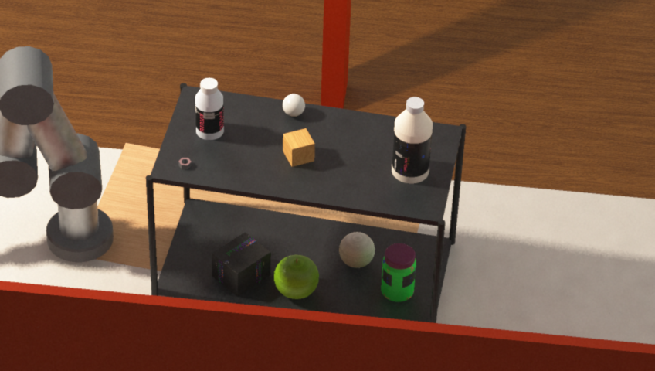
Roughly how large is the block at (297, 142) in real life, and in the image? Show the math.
Actual span ~ 5.7 cm
Edge pixels: (295, 131), (303, 163)
Span in the image = sqrt((303 - 295)**2 + (163 - 131)**2) = 33 px
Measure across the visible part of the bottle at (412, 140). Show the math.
Actual span ~ 6.3 cm
Edge pixels: (394, 139), (430, 141)
Span in the image = sqrt((430 - 394)**2 + (141 - 139)**2) = 36 px
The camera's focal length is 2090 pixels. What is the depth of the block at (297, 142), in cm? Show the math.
Depth = focal length * actual span / span in the image = 2090 * 5.7 / 33 = 361.0 cm
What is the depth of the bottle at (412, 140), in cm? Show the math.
Depth = focal length * actual span / span in the image = 2090 * 6.3 / 36 = 365.8 cm
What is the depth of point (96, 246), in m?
3.92
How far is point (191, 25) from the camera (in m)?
5.86
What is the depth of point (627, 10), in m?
5.96
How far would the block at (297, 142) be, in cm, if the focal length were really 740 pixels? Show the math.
Depth = focal length * actual span / span in the image = 740 * 5.7 / 33 = 127.8 cm
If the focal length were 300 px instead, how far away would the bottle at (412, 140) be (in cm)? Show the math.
Depth = focal length * actual span / span in the image = 300 * 6.3 / 36 = 52.5 cm
